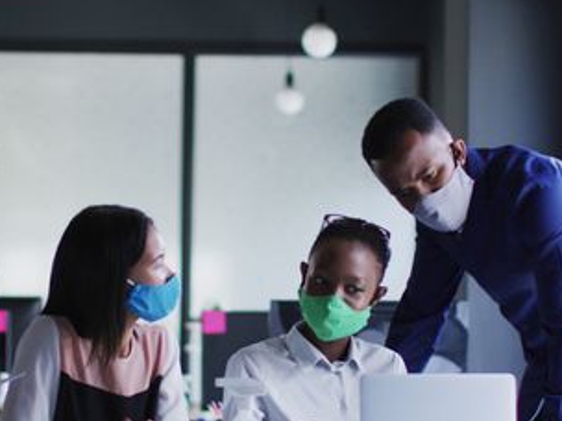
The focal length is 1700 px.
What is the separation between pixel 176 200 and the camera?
916cm

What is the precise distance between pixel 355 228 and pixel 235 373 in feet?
1.26

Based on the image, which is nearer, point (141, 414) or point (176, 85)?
point (141, 414)

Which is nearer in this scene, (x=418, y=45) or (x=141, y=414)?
(x=141, y=414)

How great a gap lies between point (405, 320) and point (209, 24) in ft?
18.6

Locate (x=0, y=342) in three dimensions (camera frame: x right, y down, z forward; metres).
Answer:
(-0.90, 0.43, 5.46)

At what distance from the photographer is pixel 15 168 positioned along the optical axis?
30.1ft

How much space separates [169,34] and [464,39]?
2206 mm

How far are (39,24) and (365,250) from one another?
5.86 m

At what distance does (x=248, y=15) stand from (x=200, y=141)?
0.72 metres

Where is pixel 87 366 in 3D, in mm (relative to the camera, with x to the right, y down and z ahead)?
(-364, 295, 3197)

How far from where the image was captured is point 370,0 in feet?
30.0

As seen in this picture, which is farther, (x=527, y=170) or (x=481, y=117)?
(x=481, y=117)

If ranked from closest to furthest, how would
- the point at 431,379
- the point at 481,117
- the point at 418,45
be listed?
the point at 431,379 < the point at 481,117 < the point at 418,45

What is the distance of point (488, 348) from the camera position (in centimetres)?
700

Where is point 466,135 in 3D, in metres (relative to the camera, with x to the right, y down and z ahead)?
(0.77, -0.31, 7.11)

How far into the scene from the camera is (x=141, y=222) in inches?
129

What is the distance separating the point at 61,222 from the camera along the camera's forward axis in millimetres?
9164

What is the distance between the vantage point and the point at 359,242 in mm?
3455

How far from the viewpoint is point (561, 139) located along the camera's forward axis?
694 cm

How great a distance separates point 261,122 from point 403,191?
6.03 meters

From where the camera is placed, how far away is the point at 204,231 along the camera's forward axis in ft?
30.0

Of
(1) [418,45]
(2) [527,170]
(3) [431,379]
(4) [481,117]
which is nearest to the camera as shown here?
(3) [431,379]
